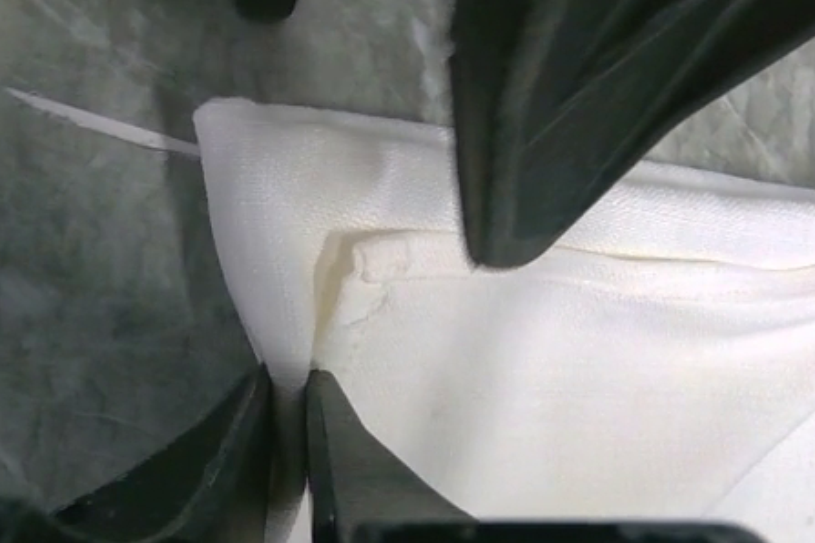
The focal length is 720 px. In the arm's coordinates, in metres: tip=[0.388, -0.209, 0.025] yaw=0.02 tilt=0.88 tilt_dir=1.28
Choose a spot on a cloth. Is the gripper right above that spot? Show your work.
Cloth: at (691, 363)
Where the gripper would land: (288, 387)
Gap right in the image ≈ 0.119 m
Gap up in the image ≈ -0.001 m
Image right, in the arm's axes = (cos(yaw), sin(yaw)) = (cos(0.02), sin(0.02)) = (1.000, 0.020)
Image up, in the arm's axes = (-sin(yaw), cos(yaw)) = (-0.020, 1.000)
Move = gap right × image right + gap up × image up = 0.119 × (1.000, 0.020) + (-0.001) × (-0.020, 1.000) = (0.119, 0.001) m
Goal = tip + move = (0.388, -0.209) + (0.119, 0.001) = (0.507, -0.208) m
Distance to move = √(0.119² + 0.001²) = 0.119 m
Lined up (within 0.02 m)? 0.119 ≥ 0.02, so no
